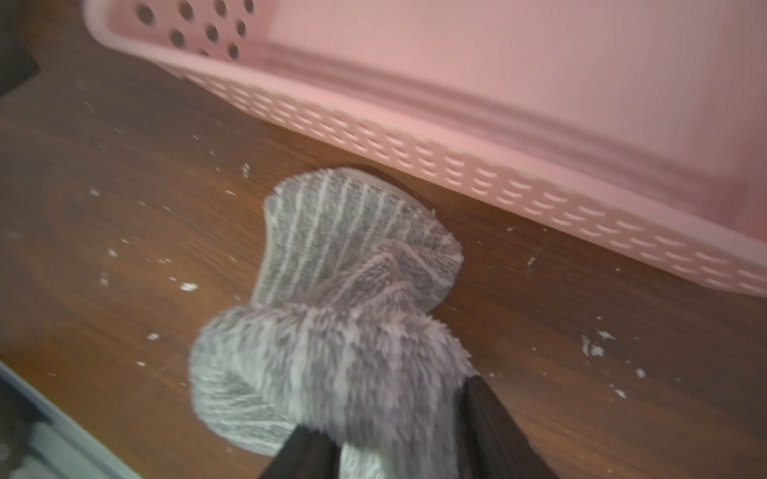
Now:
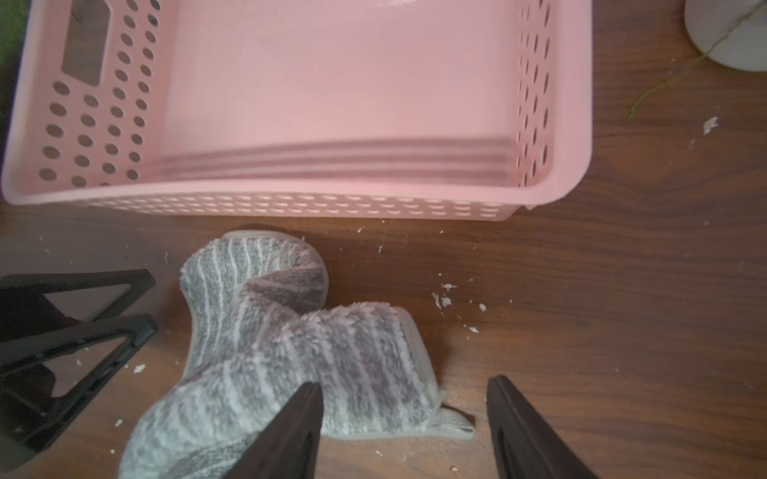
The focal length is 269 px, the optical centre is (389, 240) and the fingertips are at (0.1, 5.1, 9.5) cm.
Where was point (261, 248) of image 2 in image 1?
[383, 204]
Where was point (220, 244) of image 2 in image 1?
[335, 178]
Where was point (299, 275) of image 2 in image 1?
[443, 263]
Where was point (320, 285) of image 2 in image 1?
[453, 281]
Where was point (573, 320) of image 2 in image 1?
[748, 427]
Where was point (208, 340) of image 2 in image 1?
[282, 278]
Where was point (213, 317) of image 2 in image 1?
[293, 255]
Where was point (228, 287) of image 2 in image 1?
[323, 230]
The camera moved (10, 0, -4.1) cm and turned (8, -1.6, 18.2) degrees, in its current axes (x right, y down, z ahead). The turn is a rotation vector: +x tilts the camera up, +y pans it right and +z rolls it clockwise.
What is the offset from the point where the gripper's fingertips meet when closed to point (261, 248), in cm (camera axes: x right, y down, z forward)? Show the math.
Same point in image 1: (383, 204)
Lens distortion: small
Without the rotation = (383, 204) rotated by (-8, 1.6, -18.2) degrees = (385, 244)
Shift in x = 385 - 261 = 124 px
Pixels from centre = 385 - 389 = -4 px
Depth = (focal length × move right - pixels from centre × move ahead) / shift = (269 × 10 - (-4) × (-4.1)) / 124 = (2690 - 16.4) / 124 = 2673.6 / 124 = 21.6 cm
Right of the camera = (x - centre x) × depth / focal length = (261 - 389) × 21.6 / 269 = -10.3 cm
Down from the camera = (y - centre y) × depth / focal length = (248 - 240) × 21.6 / 269 = 0.6 cm
Offset = (right, down, depth) - fingertips = (-10.3, 0.6, 21.6) - (0.1, 5.1, 9.5) = (-10.4, -4.5, 12.1) cm
If I closed now, would that point be between the fingertips? no
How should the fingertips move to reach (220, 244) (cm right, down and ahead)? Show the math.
Same point in image 1: (335, 178)
Lens distortion: small
Without the rotation = (335, 178) rotated by (-8, 1.6, -18.2) degrees = (333, 234)
Shift in x = 333 - 220 = 113 px
Pixels from centre = 333 - 389 = -56 px
Depth = (focal length × move right - pixels from centre × move ahead) / shift = (269 × 10 - (-56) × (-4.1)) / 113 = (2690 - 229.6) / 113 = 2460.4 / 113 = 21.8 cm
Right of the camera = (x - centre x) × depth / focal length = (220 - 389) × 21.8 / 269 = -13.7 cm
Down from the camera = (y - centre y) × depth / focal length = (244 - 240) × 21.8 / 269 = 0.3 cm
Offset = (right, down, depth) - fingertips = (-13.7, 0.3, 21.8) - (0.1, 5.1, 9.5) = (-13.8, -4.8, 12.3) cm
If I closed now, would that point be between the fingertips? no
